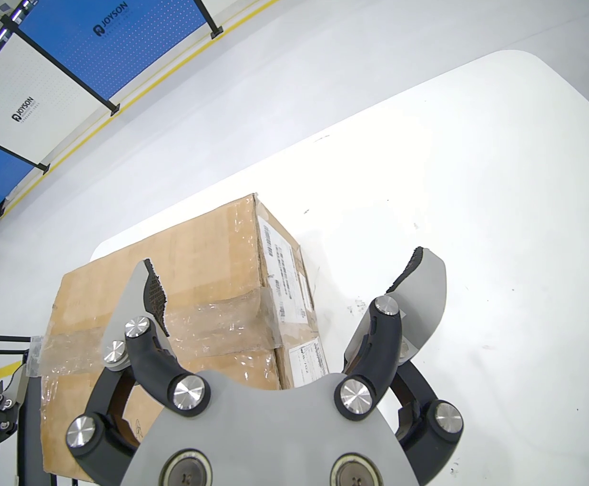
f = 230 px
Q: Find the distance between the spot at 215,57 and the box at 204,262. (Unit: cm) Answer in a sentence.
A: In the real scene, the spot at 215,57 and the box at 204,262 are separated by 250 cm, point to point.
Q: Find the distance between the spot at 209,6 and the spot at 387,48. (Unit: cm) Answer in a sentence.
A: In the real scene, the spot at 209,6 and the spot at 387,48 are separated by 179 cm, point to point.
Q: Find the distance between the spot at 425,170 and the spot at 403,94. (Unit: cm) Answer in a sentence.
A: In the real scene, the spot at 425,170 and the spot at 403,94 are separated by 16 cm, point to point.
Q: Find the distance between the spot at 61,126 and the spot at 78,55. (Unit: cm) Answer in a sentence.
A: In the real scene, the spot at 61,126 and the spot at 78,55 are separated by 90 cm, point to point.
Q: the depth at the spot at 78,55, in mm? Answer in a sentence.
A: The distance between the lens and the spot at 78,55 is 1817 mm.
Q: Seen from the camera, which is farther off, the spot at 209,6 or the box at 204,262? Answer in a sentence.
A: For the spot at 209,6 versus the box at 204,262, the deeper object is the spot at 209,6.
